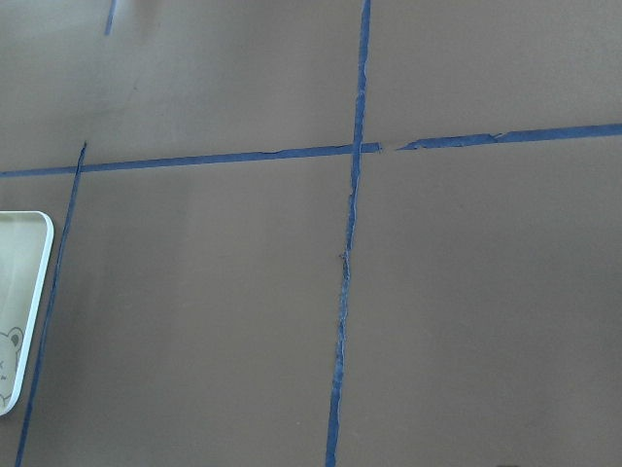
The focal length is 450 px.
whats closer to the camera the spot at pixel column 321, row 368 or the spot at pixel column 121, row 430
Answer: spot at pixel column 321, row 368
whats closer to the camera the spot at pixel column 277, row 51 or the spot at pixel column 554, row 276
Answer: spot at pixel column 554, row 276
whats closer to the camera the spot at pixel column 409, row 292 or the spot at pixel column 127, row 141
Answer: spot at pixel column 409, row 292
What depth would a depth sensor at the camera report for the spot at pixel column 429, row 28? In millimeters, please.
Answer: 449
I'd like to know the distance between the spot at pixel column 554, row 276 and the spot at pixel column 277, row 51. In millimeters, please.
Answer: 376
